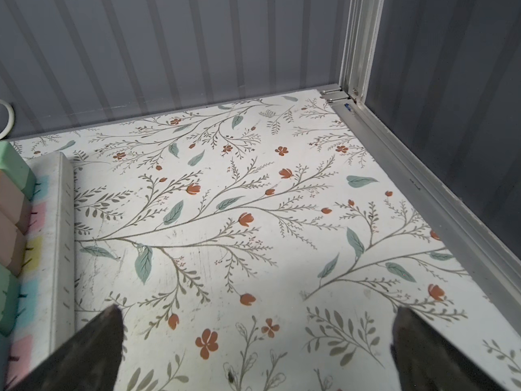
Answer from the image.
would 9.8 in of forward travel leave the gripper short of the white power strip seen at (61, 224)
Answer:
Nope
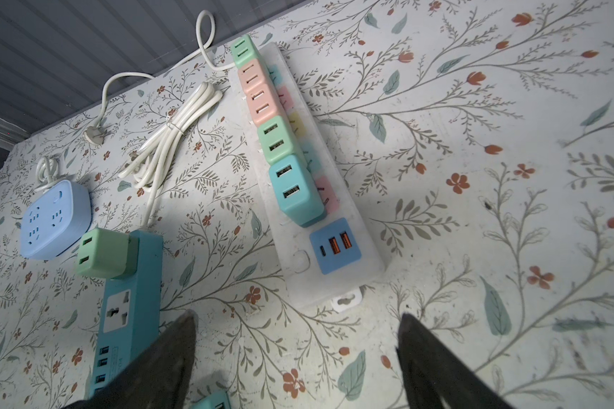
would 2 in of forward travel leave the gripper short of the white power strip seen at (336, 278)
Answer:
Yep
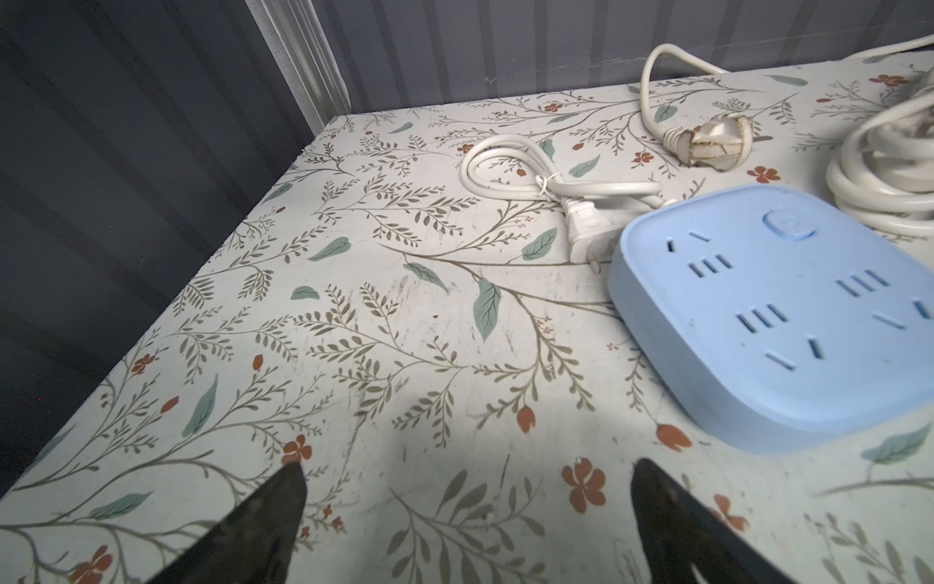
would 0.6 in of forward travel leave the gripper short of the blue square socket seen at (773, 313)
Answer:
Yep
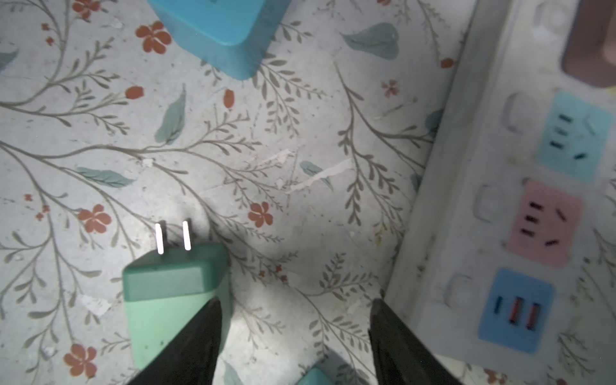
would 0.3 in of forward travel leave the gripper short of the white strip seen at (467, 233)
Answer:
Yep
